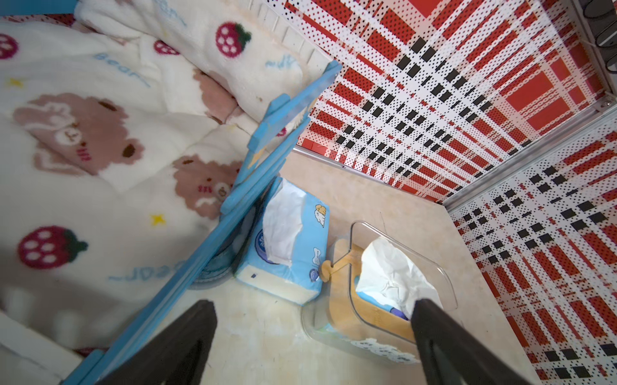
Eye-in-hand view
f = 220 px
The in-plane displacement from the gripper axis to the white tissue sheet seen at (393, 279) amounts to 0.106 m right and 0.137 m down.
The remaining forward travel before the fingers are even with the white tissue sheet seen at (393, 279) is 0.140 m.
